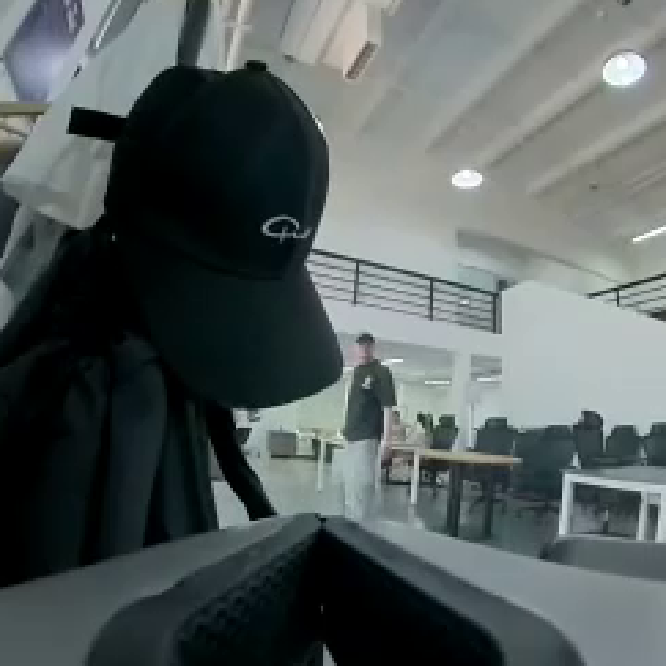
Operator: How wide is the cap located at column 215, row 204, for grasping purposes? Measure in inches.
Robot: roughly 4.7 inches
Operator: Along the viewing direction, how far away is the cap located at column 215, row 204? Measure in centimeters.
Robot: roughly 22.8 centimeters
